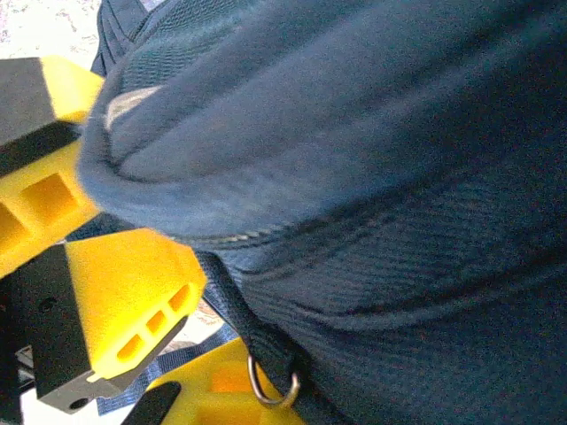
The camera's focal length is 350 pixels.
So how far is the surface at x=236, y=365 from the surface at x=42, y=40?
The distance separating the surface at x=236, y=365 and the surface at x=42, y=40 is roughly 18.2 in.
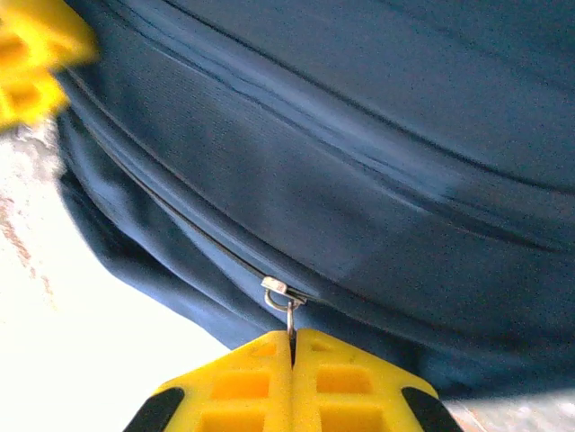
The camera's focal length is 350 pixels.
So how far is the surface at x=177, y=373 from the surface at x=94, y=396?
The distance separating the surface at x=177, y=373 and the surface at x=94, y=396 is roughly 2.5 in.
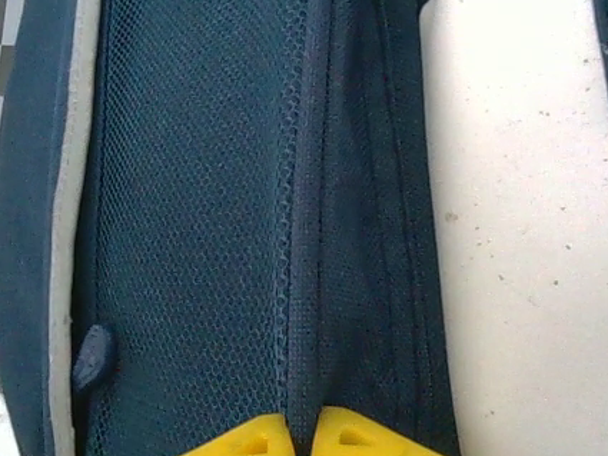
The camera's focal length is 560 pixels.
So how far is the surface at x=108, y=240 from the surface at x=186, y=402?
The distance separating the surface at x=108, y=240 and the surface at x=186, y=402 is roughly 1.9 in.
